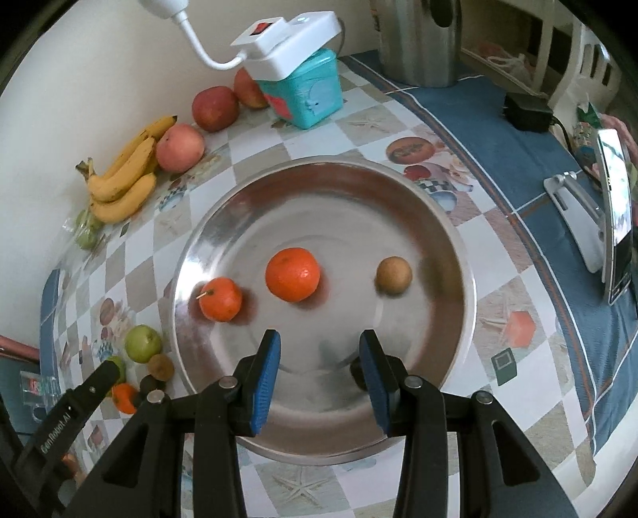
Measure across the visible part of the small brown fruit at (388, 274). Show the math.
Actual size ~ 2.6 cm
Endpoints: (375, 272), (412, 280)
Size in pixels = sqrt((412 - 375)**2 + (280 - 272)**2) = 38 px
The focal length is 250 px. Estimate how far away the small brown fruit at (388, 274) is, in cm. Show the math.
Distance = focal length * actual size / size in pixels = 250 * 2.6 / 38 = 17.1 cm
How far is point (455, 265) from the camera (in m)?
0.138
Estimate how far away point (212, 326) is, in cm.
19.6
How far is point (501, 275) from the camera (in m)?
0.153
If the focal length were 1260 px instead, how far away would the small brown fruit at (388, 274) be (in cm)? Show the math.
Distance = focal length * actual size / size in pixels = 1260 * 2.6 / 38 = 86.2 cm
